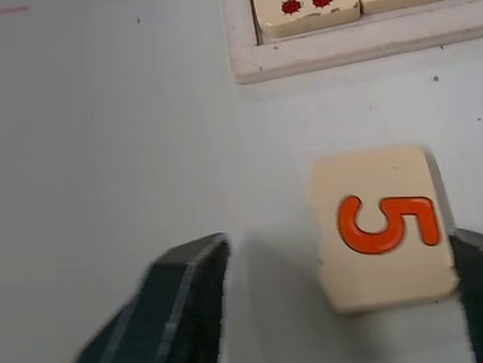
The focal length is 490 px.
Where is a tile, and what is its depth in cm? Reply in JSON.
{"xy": [385, 254], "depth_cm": 10.6}
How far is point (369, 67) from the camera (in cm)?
12.8
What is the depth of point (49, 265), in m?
0.116
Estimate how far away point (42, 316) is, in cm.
11.1
